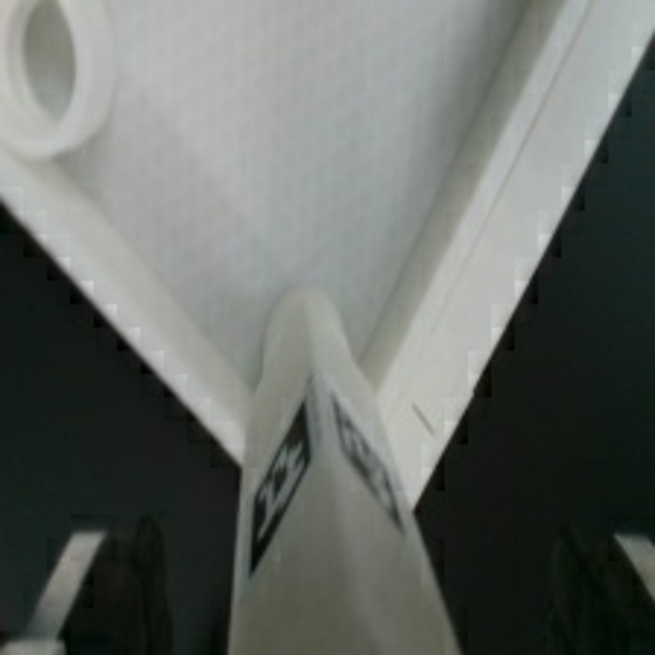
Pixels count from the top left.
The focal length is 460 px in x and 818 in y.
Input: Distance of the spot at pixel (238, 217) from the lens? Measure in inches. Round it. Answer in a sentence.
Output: Looking through the camera, the spot at pixel (238, 217) is about 7 inches away.
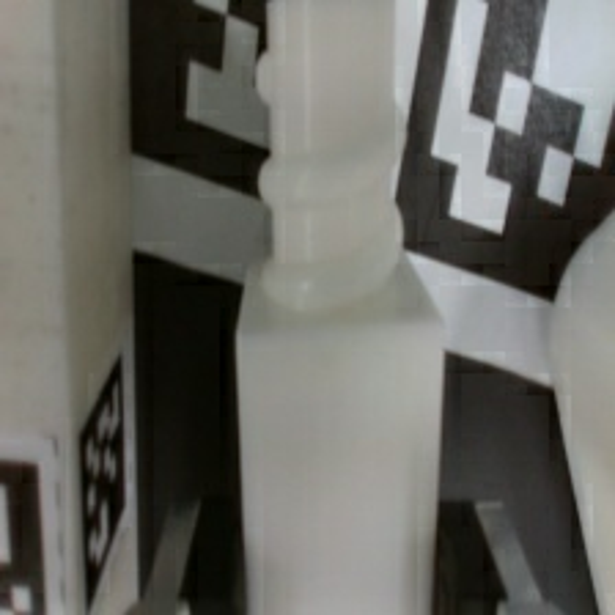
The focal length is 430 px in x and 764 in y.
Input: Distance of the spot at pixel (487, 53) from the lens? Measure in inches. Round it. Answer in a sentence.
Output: Looking through the camera, the spot at pixel (487, 53) is about 3 inches away.
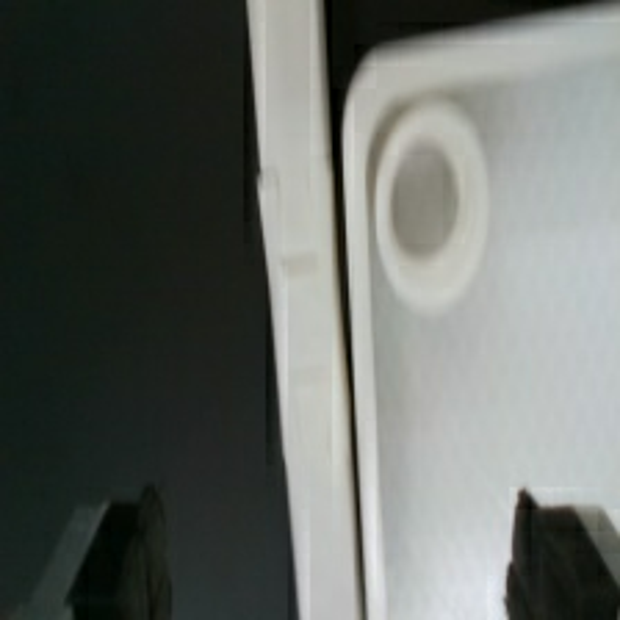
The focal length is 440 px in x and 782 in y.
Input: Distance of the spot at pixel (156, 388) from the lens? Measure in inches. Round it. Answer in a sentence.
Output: Looking through the camera, the spot at pixel (156, 388) is about 7 inches away.
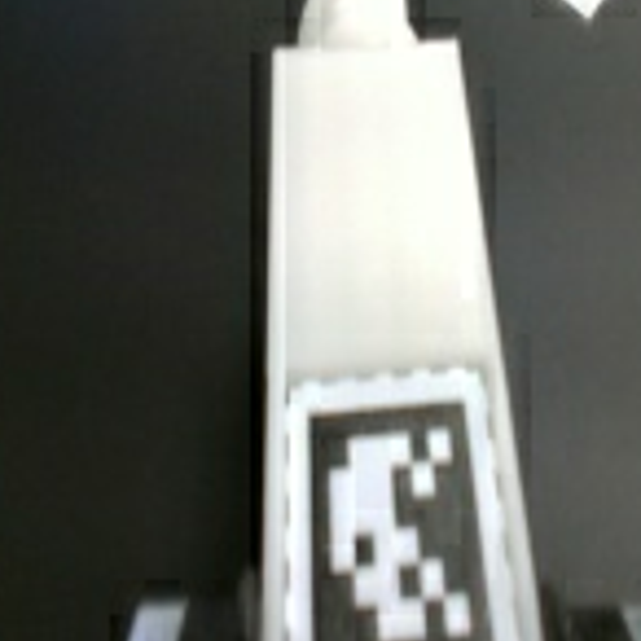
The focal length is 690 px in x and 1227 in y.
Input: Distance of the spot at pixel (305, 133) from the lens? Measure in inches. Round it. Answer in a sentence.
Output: Looking through the camera, the spot at pixel (305, 133) is about 3 inches away.
